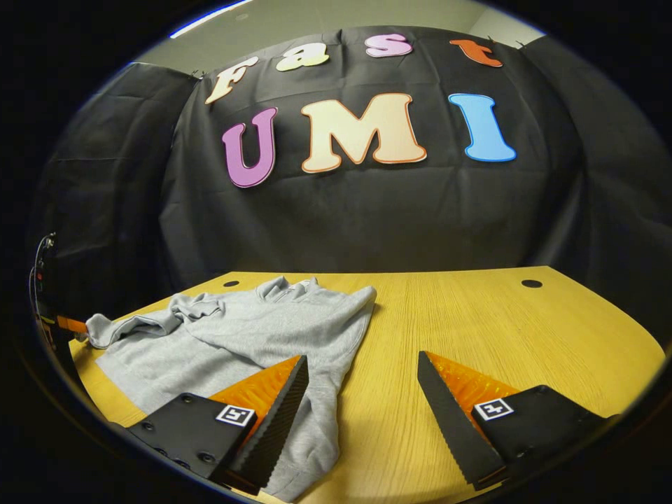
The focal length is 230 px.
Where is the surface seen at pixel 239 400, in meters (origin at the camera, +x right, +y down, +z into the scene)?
(-0.051, 0.081, 0.079)

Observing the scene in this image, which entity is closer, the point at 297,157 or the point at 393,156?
the point at 393,156

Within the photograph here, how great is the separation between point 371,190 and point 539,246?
57.0cm

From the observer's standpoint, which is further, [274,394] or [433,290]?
[433,290]

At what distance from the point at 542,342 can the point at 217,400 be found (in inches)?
14.77

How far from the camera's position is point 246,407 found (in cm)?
7.3

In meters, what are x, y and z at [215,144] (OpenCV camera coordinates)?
(-0.524, -0.509, 0.735)

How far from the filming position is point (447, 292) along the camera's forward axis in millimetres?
436

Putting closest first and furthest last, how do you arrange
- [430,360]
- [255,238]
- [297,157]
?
[430,360]
[297,157]
[255,238]

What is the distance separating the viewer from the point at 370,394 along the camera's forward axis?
0.195 meters

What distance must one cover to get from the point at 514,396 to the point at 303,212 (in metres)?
0.685

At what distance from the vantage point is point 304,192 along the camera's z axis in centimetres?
66.5

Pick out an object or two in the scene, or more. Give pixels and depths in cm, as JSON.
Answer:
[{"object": "pale wooden tabletop", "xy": [507, 328], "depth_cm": 25.2}, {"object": "soft light-grey long-sleeved sweatshirt", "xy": [241, 343], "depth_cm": 27.4}]

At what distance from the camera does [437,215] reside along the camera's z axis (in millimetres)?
566

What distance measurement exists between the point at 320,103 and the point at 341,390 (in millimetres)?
829

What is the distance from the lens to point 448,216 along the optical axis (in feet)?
1.829

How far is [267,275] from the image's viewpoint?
73.7 centimetres

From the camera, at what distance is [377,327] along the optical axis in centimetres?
34.5
